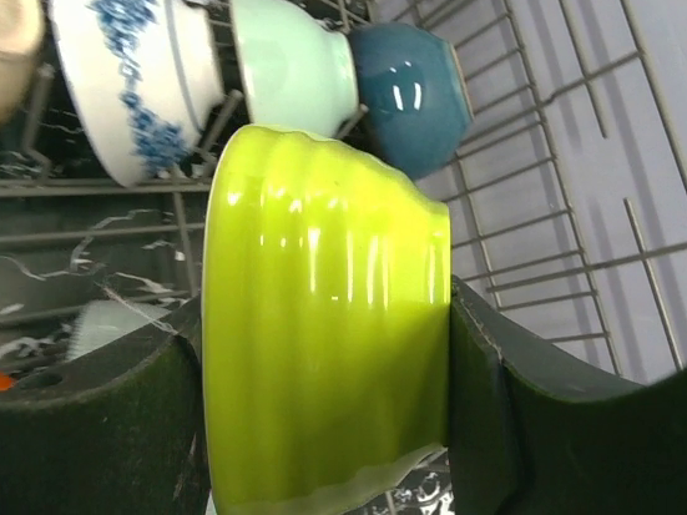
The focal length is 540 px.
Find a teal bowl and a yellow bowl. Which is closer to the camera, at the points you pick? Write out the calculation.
Teal bowl: pixel (409, 77), depth ≈ 37.0 cm
Yellow bowl: pixel (329, 253), depth ≈ 10.5 cm
Depths: 10.5 < 37.0
Answer: yellow bowl
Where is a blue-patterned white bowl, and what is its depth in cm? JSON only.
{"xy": [135, 40], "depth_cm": 23.0}
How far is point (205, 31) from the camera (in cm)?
26.5
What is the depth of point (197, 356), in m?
0.099
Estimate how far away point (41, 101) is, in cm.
22.3
